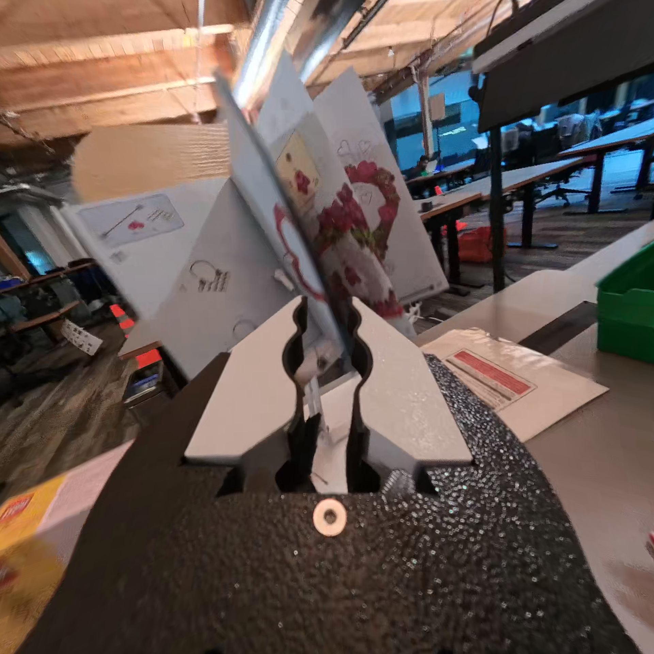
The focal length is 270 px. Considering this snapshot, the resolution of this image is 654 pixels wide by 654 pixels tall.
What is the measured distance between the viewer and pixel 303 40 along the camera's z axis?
10.896 ft

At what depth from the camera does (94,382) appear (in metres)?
2.88

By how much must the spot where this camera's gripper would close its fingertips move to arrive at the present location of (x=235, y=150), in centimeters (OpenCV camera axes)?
(-6.7, -11.3, 4.7)

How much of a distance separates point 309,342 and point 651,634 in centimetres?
30.2

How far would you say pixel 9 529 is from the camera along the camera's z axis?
8.27 inches

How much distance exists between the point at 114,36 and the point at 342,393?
4582 millimetres

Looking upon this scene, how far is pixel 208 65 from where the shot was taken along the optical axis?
13.974 ft

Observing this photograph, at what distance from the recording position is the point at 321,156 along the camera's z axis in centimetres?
16.4

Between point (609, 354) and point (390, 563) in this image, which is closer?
point (390, 563)

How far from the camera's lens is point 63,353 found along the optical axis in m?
4.13

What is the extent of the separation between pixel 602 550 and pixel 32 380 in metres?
4.71

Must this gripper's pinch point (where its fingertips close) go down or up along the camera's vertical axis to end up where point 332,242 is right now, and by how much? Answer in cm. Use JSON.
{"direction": "up", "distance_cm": 4.2}

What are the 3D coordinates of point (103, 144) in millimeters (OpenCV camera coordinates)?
(-152, -125, 187)

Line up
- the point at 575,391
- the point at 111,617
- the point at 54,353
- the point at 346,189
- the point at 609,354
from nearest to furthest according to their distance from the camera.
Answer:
the point at 111,617 → the point at 346,189 → the point at 575,391 → the point at 609,354 → the point at 54,353

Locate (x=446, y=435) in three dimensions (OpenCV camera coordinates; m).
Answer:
(0.030, 0.027, 0.068)

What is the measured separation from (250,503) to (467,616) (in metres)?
0.04

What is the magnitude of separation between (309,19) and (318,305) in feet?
14.72

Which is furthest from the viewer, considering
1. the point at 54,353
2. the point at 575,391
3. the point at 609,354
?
the point at 54,353

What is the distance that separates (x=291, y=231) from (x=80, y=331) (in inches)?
164.69

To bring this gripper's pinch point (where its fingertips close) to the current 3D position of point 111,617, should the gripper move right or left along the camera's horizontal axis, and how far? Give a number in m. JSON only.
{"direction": "left", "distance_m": 0.031}

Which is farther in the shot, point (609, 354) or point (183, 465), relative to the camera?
point (609, 354)

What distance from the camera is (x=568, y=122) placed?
13.932ft

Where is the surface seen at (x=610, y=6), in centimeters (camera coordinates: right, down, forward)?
(29.1, -32.9, 28.2)

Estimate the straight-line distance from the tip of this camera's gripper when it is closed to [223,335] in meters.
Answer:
0.10

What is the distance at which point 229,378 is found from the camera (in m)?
0.08

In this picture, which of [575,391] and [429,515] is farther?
[575,391]

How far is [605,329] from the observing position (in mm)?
368
